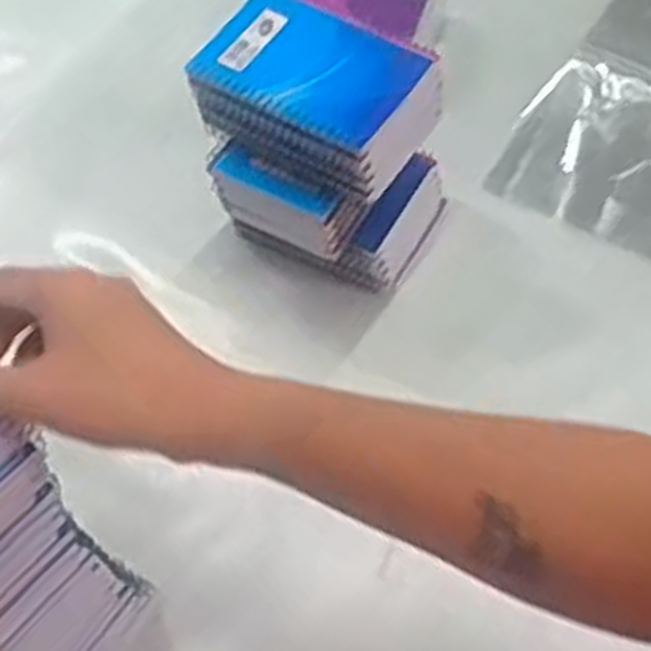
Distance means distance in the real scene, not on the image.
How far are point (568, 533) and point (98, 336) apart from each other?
0.665ft

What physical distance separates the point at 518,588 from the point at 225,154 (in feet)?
1.154

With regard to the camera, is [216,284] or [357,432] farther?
[216,284]

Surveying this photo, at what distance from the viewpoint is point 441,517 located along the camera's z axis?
436mm

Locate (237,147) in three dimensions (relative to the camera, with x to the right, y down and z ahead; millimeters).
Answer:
(-56, -115, 679)

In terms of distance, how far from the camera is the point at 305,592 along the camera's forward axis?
672mm

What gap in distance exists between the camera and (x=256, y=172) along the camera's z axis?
680 mm

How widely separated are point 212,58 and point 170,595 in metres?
0.322

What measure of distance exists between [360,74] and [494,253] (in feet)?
0.635

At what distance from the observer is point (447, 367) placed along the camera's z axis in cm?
71.0

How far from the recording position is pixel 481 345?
2.351 ft

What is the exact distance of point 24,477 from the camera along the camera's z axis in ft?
1.723

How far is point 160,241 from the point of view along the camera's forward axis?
81.9 centimetres

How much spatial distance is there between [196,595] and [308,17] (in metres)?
0.358

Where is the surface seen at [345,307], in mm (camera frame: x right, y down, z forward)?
(16, -15, 774)

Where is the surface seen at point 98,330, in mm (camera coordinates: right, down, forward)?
(-90, 1, 442)

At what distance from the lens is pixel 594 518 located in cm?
41.4

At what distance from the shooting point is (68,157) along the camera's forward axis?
932 millimetres

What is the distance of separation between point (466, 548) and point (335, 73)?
315 mm
